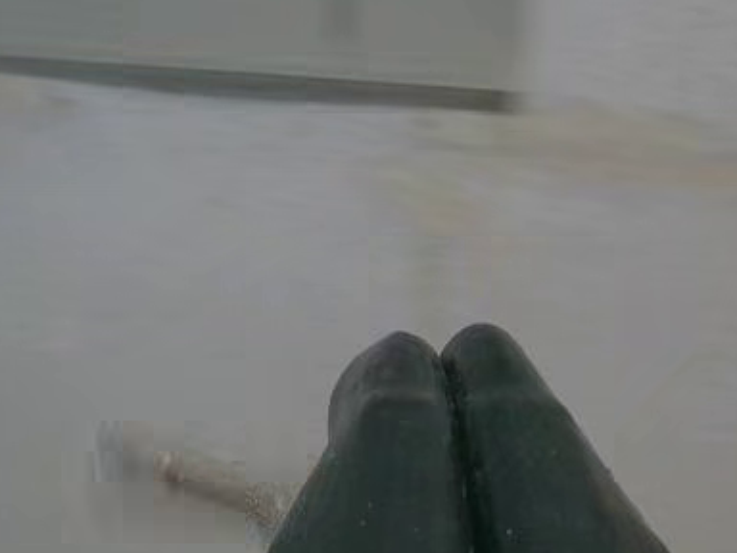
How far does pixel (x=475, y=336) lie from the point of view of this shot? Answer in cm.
9.4 cm
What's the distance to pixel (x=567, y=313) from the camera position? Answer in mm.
328 mm
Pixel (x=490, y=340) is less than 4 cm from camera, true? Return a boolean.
false
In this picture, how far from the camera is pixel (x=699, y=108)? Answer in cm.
28.6 cm
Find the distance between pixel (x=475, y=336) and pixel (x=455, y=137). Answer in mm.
225 mm
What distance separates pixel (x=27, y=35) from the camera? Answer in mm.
336 mm
